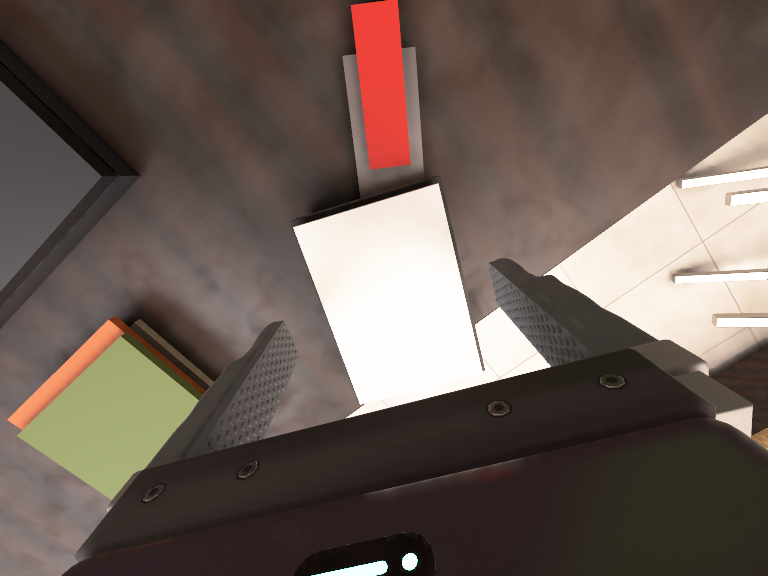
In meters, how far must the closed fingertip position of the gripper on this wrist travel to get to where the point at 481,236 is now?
0.090

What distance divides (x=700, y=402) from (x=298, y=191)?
0.212m

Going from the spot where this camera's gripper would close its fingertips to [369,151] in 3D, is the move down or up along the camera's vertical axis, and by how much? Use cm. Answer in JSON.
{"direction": "up", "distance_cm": 9.1}

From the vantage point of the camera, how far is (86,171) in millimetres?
186

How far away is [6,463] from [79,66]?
1.053 ft

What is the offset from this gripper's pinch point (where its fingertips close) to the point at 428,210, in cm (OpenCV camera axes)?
(2.2, -5.6, 0.7)

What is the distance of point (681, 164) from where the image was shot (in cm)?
21.7

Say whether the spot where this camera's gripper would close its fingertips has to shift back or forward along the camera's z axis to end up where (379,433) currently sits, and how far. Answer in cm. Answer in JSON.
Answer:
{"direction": "back", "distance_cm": 11.7}

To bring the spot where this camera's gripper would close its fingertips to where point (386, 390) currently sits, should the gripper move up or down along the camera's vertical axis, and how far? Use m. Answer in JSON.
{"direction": "down", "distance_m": 0.055}

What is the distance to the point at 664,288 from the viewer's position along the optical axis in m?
1.072

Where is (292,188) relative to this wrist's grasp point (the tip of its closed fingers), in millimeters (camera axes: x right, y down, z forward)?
(-61, -76, 35)

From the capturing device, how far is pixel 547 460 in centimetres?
5.1

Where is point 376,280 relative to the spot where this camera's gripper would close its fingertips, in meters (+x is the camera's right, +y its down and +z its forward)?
(-0.008, -0.017, 0.020)

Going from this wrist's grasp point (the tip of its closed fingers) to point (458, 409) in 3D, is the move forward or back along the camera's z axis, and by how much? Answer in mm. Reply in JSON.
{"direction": "back", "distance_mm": 118}

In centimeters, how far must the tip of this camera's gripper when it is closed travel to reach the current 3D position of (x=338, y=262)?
4.4

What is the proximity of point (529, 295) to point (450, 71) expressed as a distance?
0.481 feet

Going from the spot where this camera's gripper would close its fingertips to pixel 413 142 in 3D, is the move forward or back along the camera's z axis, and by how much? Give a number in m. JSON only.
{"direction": "forward", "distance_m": 0.019}

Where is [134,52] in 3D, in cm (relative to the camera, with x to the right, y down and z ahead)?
(-14.1, -13.3, 19.6)

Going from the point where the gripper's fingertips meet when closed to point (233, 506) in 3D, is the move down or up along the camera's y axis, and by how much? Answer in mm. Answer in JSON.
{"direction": "down", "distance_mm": 26}

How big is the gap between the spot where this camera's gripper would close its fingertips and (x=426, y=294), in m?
0.034
